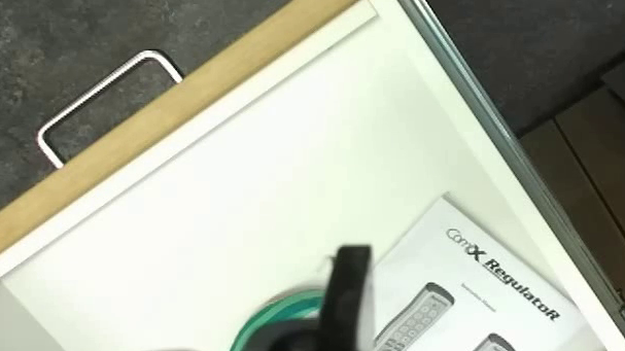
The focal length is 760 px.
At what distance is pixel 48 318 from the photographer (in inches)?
24.74

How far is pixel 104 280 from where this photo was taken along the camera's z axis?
0.608 meters

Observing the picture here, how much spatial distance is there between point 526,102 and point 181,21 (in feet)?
1.986

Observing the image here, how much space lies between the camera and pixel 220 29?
1327 millimetres

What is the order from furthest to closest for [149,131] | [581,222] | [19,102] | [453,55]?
1. [19,102]
2. [581,222]
3. [453,55]
4. [149,131]

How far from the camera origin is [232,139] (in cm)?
55.2

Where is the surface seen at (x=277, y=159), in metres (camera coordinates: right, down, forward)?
(-0.024, -0.012, 0.549)

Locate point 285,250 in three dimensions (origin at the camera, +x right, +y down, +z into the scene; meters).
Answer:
(-0.019, 0.056, 0.572)

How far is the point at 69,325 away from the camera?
2.060 ft

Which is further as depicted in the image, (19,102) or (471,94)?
(19,102)

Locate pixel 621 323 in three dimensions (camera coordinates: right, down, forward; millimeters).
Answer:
(199, 96, 464)

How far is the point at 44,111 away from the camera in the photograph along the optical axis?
144.3cm

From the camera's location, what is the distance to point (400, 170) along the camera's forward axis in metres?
0.533

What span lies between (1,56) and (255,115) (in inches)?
40.13

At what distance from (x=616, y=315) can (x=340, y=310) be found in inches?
15.50

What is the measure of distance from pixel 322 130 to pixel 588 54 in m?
0.834

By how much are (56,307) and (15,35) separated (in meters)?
0.903

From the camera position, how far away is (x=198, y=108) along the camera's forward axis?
428mm

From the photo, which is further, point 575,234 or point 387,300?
point 387,300

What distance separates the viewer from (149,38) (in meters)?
1.357

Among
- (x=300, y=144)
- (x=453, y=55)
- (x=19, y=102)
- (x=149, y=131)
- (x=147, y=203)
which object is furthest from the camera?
(x=19, y=102)

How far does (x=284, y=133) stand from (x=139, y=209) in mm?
126

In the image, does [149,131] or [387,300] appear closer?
[149,131]
